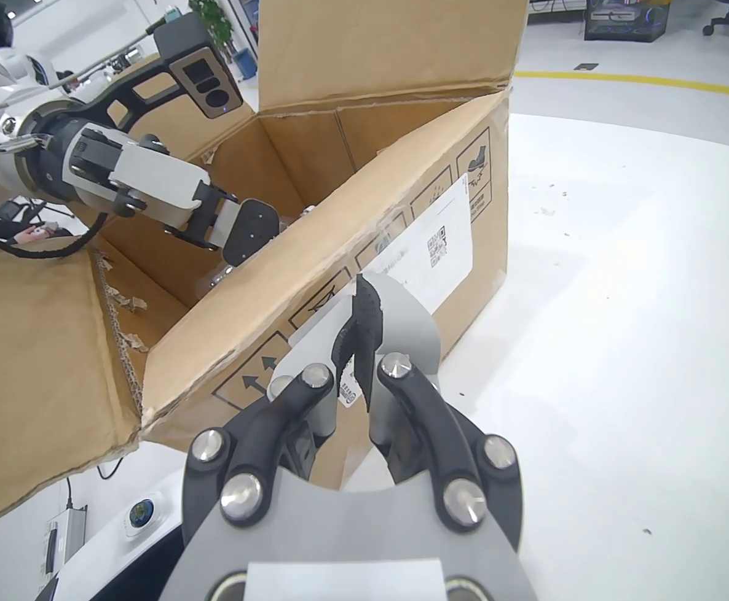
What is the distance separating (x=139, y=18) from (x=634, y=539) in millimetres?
8142

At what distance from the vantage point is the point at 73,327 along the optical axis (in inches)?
5.66

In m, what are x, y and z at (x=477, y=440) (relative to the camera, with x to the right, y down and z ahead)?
(0.027, 0.035, 0.072)

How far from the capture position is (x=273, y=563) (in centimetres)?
5.0

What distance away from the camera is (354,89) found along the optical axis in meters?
0.236

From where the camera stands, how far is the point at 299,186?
15.25 inches

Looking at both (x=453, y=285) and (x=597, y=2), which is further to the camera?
(x=597, y=2)

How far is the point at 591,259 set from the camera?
257mm

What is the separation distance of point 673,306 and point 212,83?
379 mm

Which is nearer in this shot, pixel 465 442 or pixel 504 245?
pixel 465 442

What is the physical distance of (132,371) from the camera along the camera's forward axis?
13.7cm

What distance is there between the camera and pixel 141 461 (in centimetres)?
104.0

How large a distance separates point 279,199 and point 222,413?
322 mm

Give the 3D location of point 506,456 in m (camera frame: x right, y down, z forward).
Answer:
(0.033, 0.037, 0.068)

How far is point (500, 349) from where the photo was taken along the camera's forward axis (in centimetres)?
23.7

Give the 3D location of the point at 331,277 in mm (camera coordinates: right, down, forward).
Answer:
(-15, -9, 124)

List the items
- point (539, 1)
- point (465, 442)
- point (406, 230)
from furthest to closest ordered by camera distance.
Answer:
point (539, 1) → point (406, 230) → point (465, 442)

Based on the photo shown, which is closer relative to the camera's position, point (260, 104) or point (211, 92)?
point (211, 92)

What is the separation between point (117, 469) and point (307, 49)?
4.848 ft

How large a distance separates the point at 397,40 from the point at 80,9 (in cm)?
792.2

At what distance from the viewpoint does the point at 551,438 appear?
0.621 feet

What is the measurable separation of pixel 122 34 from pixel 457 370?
7.969 meters

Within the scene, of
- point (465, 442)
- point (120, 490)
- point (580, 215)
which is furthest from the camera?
point (120, 490)
